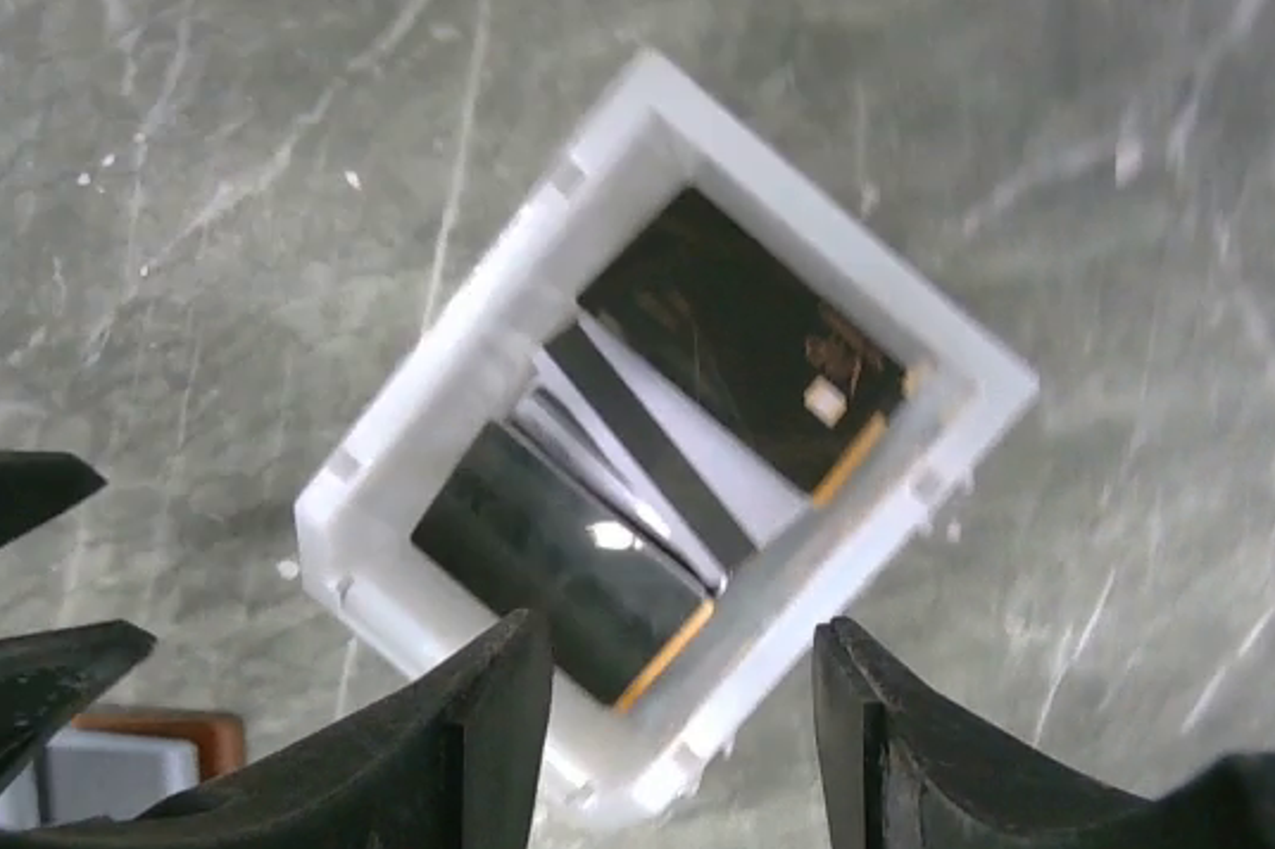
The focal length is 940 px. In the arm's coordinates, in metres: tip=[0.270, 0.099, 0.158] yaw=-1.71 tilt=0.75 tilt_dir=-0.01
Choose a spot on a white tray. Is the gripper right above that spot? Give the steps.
White tray: pixel (655, 141)
Spot straight below the gripper: (758, 516)
Error right in the image ≈ -0.024 m
Error up in the image ≈ 0.096 m
Image right, in the arm's axes = (cos(yaw), sin(yaw)) = (cos(-1.71), sin(-1.71)) = (-0.139, -0.990)
Image up, in the arm's axes = (-sin(yaw), cos(yaw)) = (0.990, -0.139)
Move = error right × image right + error up × image up = -0.024 × (-0.139, -0.990) + 0.096 × (0.990, -0.139) = (0.098, 0.010) m
Goal = tip + move = (0.270, 0.099) + (0.098, 0.010) = (0.368, 0.109) m
Distance to move = √(0.098² + 0.010²) = 0.099 m
Lined up (within 0.02 m)? 0.099 ≥ 0.02, so no
